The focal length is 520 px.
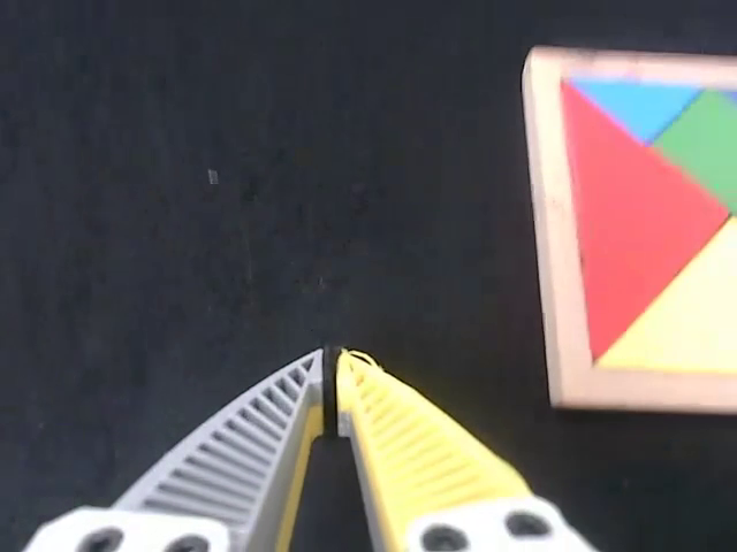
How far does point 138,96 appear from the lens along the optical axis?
0.175 meters

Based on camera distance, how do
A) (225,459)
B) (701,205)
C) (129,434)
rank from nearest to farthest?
1. (225,459)
2. (129,434)
3. (701,205)

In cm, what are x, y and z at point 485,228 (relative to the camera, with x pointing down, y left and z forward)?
(-1.5, -3.8, 16.7)

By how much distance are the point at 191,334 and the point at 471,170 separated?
10.3 centimetres

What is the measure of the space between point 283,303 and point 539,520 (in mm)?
101

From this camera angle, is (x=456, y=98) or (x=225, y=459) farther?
(x=456, y=98)

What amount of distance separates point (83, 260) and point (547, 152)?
5.98 inches

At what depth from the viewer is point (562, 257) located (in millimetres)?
165

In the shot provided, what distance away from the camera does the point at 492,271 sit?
0.163 metres

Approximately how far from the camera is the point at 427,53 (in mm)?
185

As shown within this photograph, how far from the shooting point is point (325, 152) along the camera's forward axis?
0.172 m

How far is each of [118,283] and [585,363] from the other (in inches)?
5.60

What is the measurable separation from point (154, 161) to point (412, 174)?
0.274ft

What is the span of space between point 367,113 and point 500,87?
0.048 m

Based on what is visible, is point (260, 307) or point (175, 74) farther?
point (175, 74)

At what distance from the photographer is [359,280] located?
16.1 centimetres

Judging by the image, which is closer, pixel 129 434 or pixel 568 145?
pixel 129 434

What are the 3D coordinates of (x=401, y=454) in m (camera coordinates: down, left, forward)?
(0.032, -0.006, 0.093)

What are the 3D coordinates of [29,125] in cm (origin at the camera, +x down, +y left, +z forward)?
(-4.9, 11.0, 17.0)

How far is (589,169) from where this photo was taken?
17.4cm

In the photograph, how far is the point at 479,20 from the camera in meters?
0.190

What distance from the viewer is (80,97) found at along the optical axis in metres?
0.174

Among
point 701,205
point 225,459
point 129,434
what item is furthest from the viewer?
point 701,205
